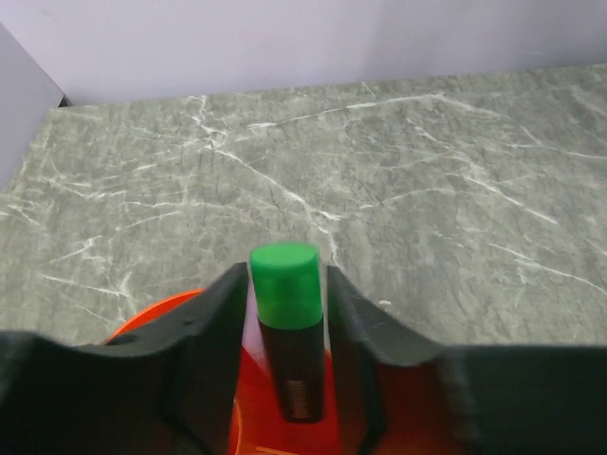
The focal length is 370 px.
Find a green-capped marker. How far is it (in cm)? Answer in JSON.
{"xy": [285, 269], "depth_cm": 13.1}
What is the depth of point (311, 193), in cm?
35.3
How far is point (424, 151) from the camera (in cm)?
35.8
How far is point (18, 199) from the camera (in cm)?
41.2
